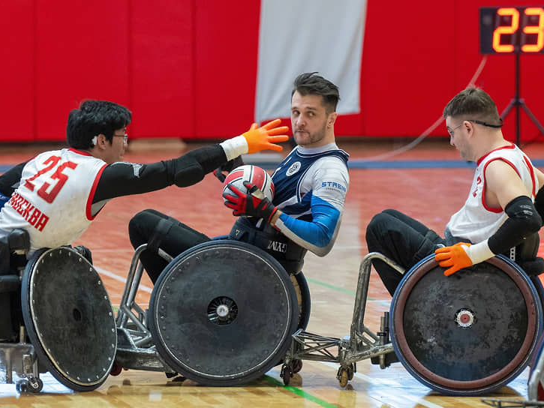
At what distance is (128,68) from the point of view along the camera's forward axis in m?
31.7

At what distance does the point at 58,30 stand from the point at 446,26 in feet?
22.7

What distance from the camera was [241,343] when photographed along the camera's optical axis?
834cm

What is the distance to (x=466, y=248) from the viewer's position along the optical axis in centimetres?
795

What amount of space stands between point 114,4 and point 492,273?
77.6ft

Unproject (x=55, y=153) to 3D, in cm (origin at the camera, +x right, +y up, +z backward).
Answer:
(-97, 23, -855)

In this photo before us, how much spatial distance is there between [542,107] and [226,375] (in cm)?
2649

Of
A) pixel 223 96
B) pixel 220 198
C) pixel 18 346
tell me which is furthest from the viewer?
pixel 223 96

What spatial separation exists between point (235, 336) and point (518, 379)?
4.48 ft

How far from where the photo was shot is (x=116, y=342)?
861 centimetres

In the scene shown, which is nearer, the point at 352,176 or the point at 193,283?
the point at 193,283

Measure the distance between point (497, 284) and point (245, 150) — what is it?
1.33 metres

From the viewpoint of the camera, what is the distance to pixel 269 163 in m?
27.4

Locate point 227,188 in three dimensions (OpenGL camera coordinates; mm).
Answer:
(-191, 66, -8195)

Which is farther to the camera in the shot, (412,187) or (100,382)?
(412,187)

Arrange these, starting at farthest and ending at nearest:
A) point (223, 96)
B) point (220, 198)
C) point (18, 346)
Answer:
point (223, 96) > point (220, 198) > point (18, 346)

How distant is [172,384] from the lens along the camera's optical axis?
858 centimetres

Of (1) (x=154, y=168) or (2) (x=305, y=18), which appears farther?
(2) (x=305, y=18)

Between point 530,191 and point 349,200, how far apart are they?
13.5 m

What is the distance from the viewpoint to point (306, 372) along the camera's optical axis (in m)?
9.10

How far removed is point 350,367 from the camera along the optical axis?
847 cm

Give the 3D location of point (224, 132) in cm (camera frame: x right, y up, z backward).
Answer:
(-81, 123, -3275)

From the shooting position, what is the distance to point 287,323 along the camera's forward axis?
8.33 meters
